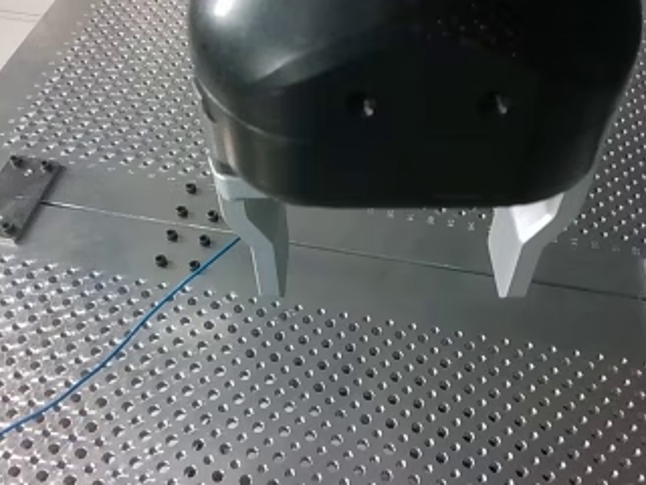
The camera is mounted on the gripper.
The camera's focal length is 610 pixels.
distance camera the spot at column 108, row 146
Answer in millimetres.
About 639 mm.
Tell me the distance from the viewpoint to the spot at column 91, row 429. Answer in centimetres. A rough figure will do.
About 46 cm.
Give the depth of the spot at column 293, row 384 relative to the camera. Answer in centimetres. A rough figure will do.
About 48 cm.
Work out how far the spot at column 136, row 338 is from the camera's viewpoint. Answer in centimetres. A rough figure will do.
About 50 cm.
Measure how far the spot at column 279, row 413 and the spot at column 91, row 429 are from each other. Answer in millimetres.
About 137 mm.
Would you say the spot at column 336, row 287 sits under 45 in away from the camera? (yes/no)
Yes.
